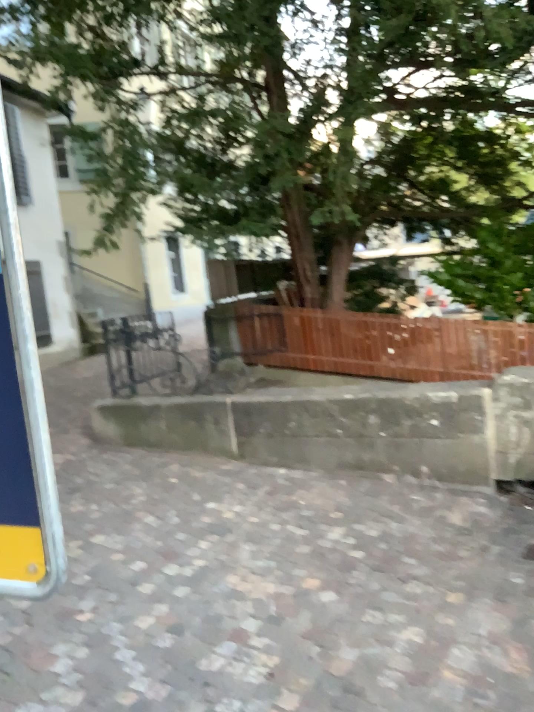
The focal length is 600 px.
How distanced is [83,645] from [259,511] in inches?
65.4

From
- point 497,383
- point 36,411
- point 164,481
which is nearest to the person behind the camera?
point 36,411

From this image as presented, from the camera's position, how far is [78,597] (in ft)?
10.5

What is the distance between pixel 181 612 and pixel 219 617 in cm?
21

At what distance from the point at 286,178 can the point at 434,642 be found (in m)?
3.38

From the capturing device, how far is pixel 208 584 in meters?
3.19

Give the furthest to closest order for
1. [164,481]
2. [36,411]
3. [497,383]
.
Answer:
1. [164,481]
2. [497,383]
3. [36,411]

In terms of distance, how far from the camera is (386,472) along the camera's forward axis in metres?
4.57

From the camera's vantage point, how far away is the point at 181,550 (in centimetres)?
363

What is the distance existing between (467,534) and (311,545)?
935 millimetres

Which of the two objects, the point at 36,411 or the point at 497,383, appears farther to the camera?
the point at 497,383

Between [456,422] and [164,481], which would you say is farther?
[164,481]

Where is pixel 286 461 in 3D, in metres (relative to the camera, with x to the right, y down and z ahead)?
(0.17, 0.94, 4.97)

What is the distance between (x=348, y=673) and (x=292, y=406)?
2669mm

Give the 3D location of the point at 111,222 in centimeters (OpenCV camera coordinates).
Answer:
(-121, -99, 471)

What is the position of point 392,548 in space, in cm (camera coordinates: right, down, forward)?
(73, 116, 347)

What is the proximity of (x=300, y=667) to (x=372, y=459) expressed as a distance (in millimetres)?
2327

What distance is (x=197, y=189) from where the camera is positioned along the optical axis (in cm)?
482

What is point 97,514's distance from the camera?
4312 millimetres

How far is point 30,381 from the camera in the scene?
898mm

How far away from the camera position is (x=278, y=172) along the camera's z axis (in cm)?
467

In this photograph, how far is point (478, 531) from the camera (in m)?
3.62
